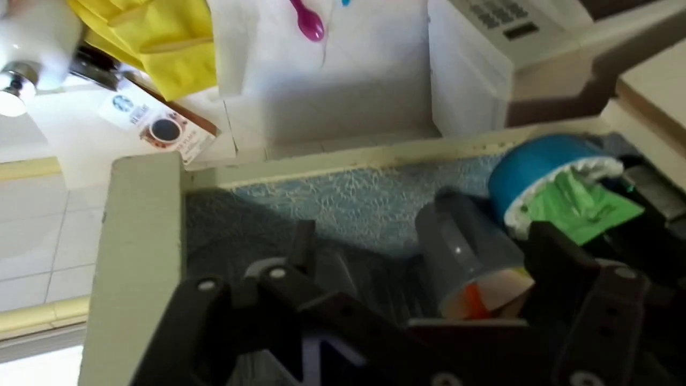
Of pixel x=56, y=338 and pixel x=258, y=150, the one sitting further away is pixel x=258, y=150.
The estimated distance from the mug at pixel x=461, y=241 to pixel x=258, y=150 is 50.9 cm.
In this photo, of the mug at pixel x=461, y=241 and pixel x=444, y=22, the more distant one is pixel x=444, y=22.
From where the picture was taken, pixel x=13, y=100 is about 39.5 cm away.
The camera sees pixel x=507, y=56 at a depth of 46.3 cm.
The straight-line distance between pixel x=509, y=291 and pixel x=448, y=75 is 40.4 cm.
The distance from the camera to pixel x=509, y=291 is 37.1 cm.
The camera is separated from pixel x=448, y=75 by 65.3 cm.
